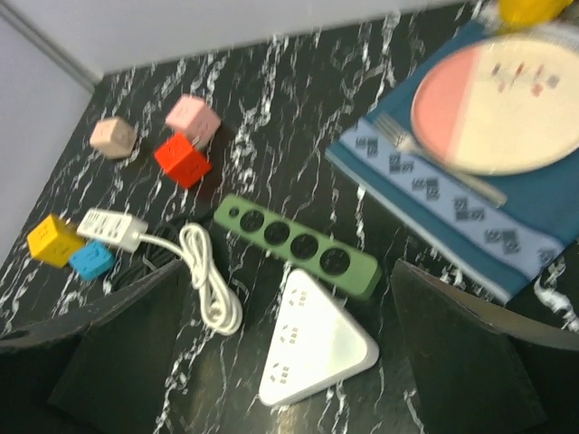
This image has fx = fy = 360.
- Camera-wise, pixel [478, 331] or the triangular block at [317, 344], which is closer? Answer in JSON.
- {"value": "pixel [478, 331]"}
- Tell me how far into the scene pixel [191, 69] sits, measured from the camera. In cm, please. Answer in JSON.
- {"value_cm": 75.8}
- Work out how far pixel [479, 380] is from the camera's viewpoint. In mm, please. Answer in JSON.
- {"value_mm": 78}
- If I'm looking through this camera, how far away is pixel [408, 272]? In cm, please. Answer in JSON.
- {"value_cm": 12.5}
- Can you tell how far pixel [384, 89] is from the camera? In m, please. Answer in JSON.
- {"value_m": 0.534}
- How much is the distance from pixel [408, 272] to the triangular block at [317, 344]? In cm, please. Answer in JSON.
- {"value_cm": 26.7}
